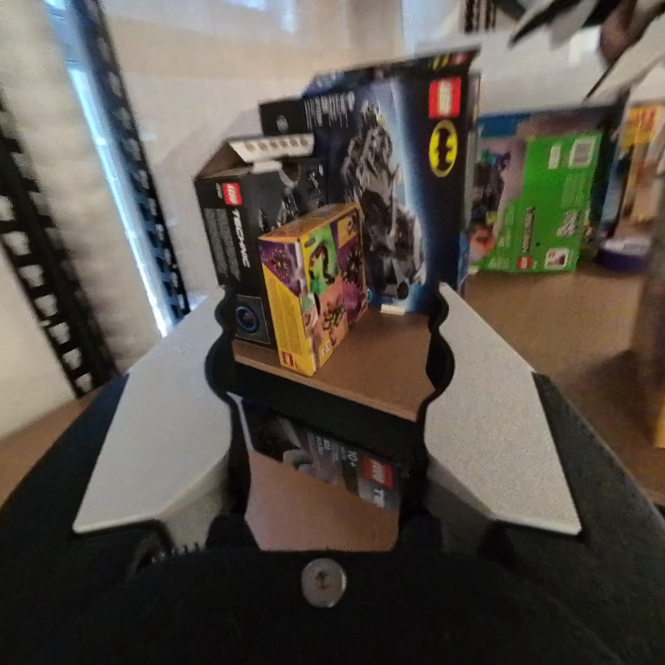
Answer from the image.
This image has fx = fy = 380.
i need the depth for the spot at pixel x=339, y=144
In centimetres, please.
43.1 centimetres
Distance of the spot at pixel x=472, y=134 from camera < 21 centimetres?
no
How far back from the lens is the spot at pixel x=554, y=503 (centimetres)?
6.4 centimetres
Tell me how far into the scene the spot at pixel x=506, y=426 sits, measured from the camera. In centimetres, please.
7.7 centimetres
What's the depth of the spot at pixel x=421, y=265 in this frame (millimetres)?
451 millimetres
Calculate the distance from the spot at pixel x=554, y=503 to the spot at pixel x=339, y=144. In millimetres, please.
443 millimetres
